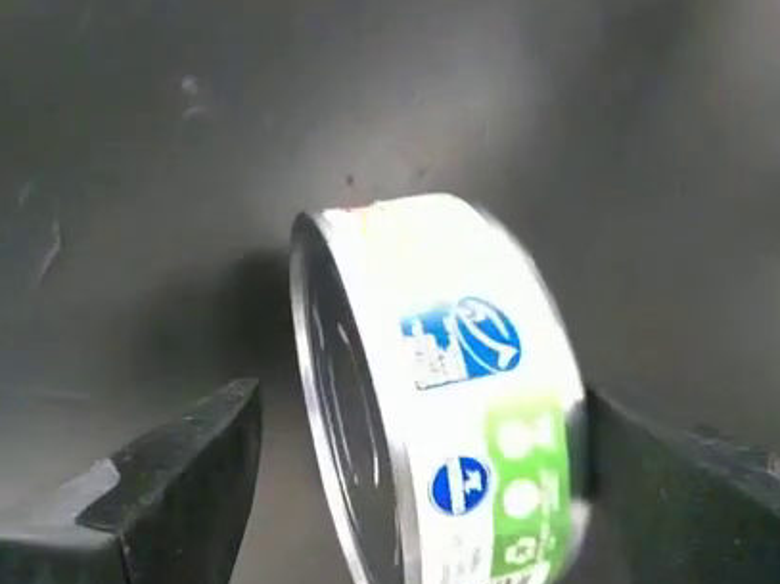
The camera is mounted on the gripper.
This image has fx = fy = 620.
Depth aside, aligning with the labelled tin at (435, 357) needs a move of 0 millimetres right and 14 millimetres up.
